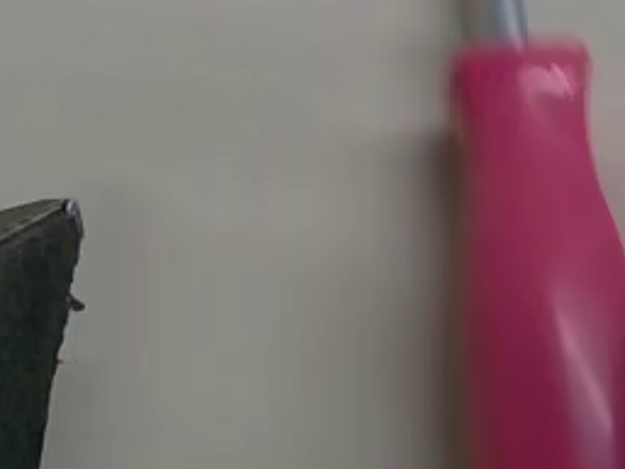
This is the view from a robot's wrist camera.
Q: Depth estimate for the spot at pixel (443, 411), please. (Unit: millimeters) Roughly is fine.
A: approx. 112 millimeters
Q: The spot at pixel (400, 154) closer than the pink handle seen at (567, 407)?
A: no
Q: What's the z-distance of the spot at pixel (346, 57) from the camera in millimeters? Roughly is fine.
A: approx. 131 millimeters
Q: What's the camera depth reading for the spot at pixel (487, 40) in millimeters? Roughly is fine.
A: approx. 126 millimeters
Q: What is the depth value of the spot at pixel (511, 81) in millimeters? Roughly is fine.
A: approx. 113 millimeters
